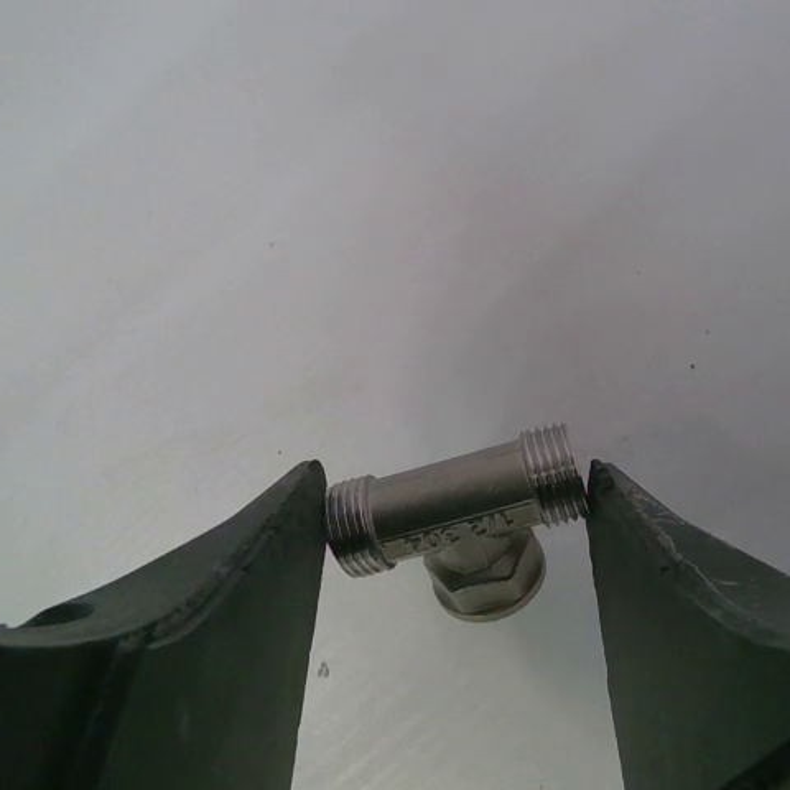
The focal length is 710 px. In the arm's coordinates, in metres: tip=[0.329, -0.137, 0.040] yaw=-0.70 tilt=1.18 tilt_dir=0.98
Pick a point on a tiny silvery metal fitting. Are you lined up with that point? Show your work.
Tiny silvery metal fitting: at (453, 511)
Where the gripper would land if lowered vertically: (457, 481)
Gap right in the picture ≈ 0.003 m
Gap up in the picture ≈ -0.008 m
Picture right, in the arm's axes = (cos(yaw), sin(yaw)) = (cos(-0.70), sin(-0.70)) = (0.765, -0.644)
Picture up, in the arm's axes = (-sin(yaw), cos(yaw)) = (0.644, 0.765)
Move = gap right · picture right + gap up · picture up = 0.003 · (0.765, -0.644) + (-0.008) · (0.644, 0.765) = (-0.003, -0.008) m
Goal = tip + move = (0.329, -0.137) + (-0.003, -0.008) = (0.326, -0.145) m
Distance to move = √((-0.003)² + (-0.008)²) = 0.009 m
Lined up (within 0.02 m)? 0.009 < 0.02, so yes
